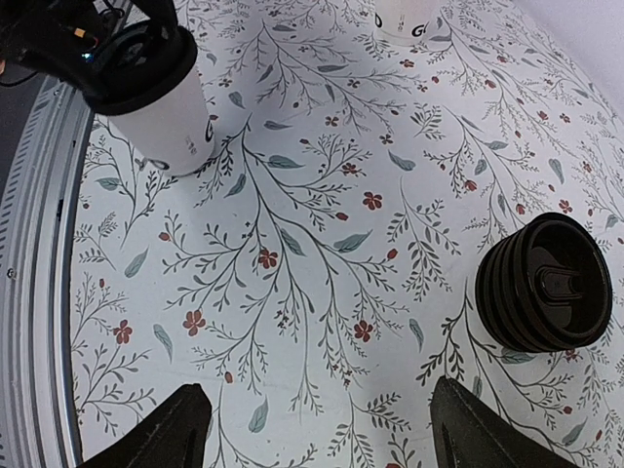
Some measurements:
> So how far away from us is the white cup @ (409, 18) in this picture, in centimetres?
31.8
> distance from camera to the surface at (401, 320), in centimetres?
22.6
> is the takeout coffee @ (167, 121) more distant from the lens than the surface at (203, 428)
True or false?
true
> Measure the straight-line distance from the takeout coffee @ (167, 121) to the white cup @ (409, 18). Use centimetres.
29.2
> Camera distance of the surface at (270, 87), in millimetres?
328
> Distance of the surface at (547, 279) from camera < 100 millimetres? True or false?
false
